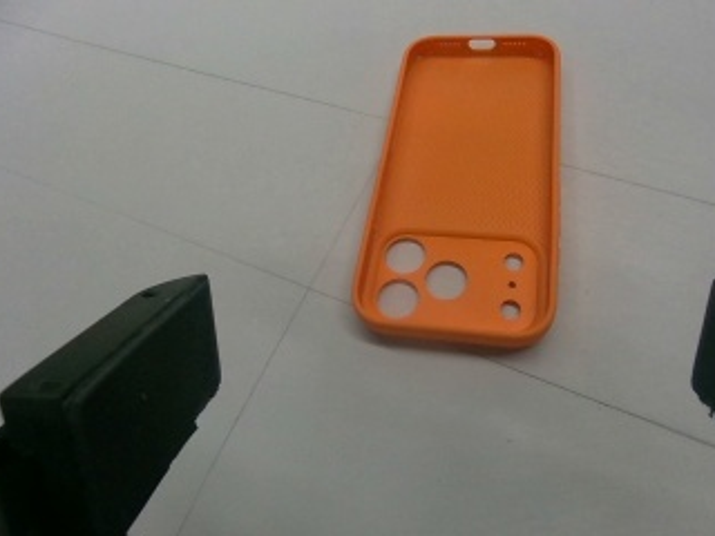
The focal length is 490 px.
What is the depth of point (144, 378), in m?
0.070
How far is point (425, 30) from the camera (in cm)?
25.7
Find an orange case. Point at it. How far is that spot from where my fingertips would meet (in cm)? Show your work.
Where the fingertips would meet: at (446, 305), depth ≈ 11.2 cm
Orange case: at (465, 197), depth ≈ 20.9 cm
Forward = object depth - fingertip depth = 20.9 - 11.2 = 9.7 cm
Right of the fingertips ≈ 1.6 cm
Down from the fingertips ≈ -3.9 cm
Total distance = sqrt(forward^2 + right^2 + down^2) = sqrt(9.7^2 + 1.6^2 + (-3.9)^2) = 10.6 cm
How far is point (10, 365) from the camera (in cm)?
20.7
